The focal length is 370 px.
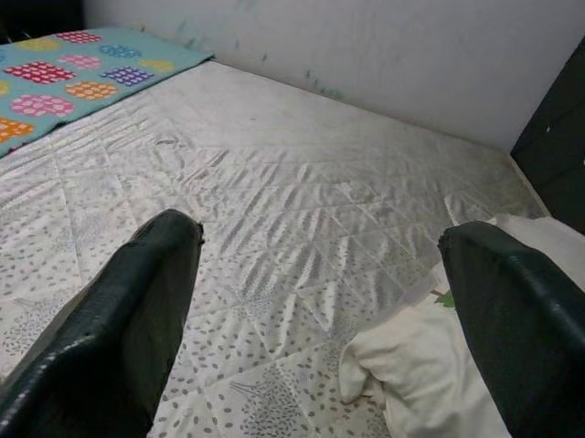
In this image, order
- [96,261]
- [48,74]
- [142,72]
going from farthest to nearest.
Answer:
[142,72]
[48,74]
[96,261]

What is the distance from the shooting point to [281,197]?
77.9 cm

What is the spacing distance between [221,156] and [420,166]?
0.573 m

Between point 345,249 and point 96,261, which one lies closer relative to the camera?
point 96,261

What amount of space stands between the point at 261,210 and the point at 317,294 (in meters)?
0.219

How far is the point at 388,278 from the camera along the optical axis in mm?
654

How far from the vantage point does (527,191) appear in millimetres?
1116

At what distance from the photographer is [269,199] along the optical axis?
76.2 centimetres

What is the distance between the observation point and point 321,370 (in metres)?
0.479

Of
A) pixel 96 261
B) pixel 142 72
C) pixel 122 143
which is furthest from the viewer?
pixel 142 72

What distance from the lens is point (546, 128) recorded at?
3.850 feet

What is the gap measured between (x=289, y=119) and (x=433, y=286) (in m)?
0.765

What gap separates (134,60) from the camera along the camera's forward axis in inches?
47.34

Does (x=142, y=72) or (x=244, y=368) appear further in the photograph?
(x=142, y=72)

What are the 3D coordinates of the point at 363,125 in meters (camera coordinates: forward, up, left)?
(1.246, 0.297, -0.230)

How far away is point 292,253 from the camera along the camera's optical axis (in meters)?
0.647

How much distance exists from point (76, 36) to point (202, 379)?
128.5 centimetres

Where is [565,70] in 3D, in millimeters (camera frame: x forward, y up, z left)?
(1174, 449, -844)

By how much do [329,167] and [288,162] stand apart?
108mm

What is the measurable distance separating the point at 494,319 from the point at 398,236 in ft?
2.330

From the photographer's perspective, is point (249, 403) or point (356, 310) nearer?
point (249, 403)

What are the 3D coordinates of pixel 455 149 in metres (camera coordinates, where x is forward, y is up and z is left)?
(1.259, 0.220, -0.542)

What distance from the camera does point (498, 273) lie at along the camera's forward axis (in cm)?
7.7
